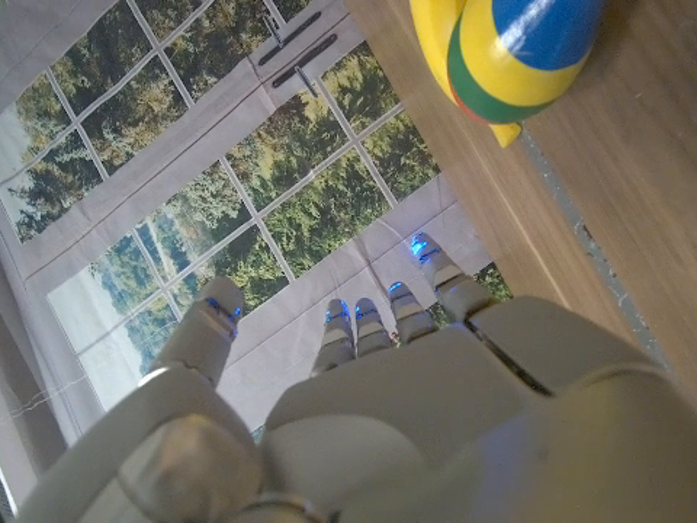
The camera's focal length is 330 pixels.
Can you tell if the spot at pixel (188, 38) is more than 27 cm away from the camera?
Yes.
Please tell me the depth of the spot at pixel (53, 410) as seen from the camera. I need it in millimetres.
Roughly 601 mm.
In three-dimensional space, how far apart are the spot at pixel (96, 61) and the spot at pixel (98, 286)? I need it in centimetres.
roughly 37.6 cm
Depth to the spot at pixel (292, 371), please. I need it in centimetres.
Around 52.9 cm.
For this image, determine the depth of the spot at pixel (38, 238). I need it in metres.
Approximately 0.624 m.
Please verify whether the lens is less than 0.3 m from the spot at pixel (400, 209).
No.
